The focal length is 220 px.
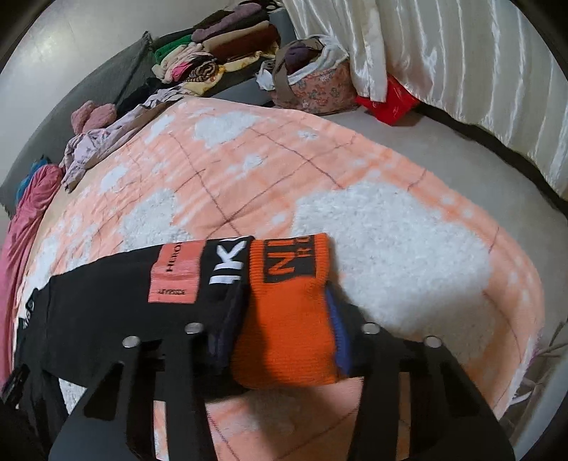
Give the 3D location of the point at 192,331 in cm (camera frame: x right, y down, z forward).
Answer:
(-3.4, 3.8, 7.3)

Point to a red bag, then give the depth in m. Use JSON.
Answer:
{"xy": [390, 101], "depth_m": 0.861}

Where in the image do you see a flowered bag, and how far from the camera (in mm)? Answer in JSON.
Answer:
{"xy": [312, 84], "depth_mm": 963}

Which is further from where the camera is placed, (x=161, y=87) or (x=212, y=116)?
(x=161, y=87)

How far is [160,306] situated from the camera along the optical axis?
117 mm

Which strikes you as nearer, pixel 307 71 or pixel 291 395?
pixel 291 395

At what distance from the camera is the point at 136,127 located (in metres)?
0.540

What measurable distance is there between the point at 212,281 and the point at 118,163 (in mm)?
475

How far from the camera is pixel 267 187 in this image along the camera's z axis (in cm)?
16.5

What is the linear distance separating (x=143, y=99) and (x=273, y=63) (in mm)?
985

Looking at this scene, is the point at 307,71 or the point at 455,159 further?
the point at 307,71

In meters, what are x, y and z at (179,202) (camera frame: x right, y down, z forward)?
(-0.094, -0.028, 0.181)

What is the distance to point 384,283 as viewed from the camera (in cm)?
10.1

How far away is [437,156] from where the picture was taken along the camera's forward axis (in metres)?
0.762

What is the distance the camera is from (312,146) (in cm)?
18.1

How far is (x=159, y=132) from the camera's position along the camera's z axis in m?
0.387

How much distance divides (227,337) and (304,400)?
5.1cm

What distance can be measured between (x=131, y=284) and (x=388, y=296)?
171 mm

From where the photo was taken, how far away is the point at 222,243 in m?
0.133
